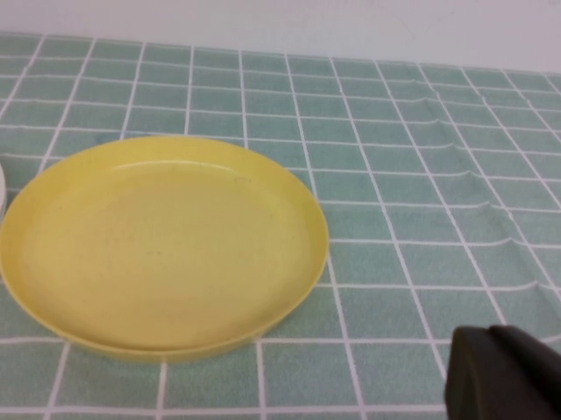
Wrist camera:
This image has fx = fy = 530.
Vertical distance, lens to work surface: 0.235 meters
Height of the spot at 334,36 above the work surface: 0.023 meters
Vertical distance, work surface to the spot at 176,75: 0.000 meters
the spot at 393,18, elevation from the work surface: 0.046 meters
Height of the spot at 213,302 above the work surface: 0.000 meters
